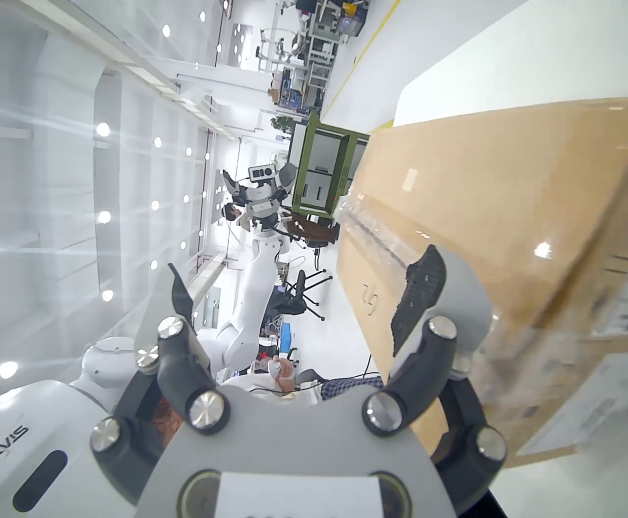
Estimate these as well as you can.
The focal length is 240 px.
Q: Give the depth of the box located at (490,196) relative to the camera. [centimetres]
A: 12.6
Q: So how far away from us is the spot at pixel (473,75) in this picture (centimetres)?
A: 34.7
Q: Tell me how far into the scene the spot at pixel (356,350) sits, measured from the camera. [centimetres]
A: 212.6
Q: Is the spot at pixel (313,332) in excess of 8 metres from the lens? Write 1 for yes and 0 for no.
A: 0
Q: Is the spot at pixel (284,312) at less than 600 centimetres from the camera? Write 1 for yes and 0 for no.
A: 1
